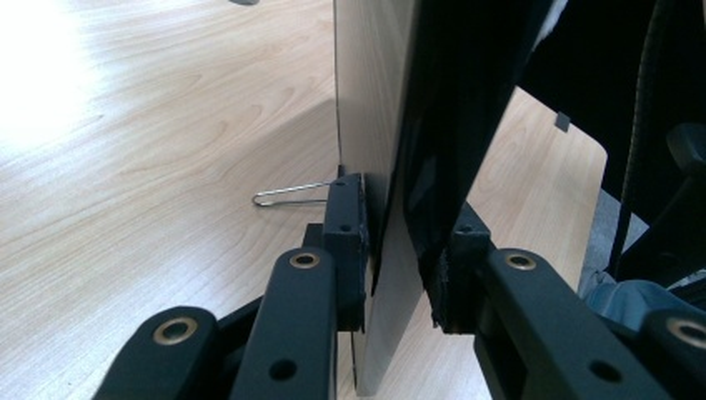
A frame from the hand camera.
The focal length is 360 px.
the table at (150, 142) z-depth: 0.289 m
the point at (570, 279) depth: 0.355 m
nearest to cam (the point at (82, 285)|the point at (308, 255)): the point at (308, 255)
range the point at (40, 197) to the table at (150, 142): 0.081 m
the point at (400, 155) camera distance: 0.061 m
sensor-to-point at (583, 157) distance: 0.500 m
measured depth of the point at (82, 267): 0.221 m
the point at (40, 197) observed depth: 0.237 m
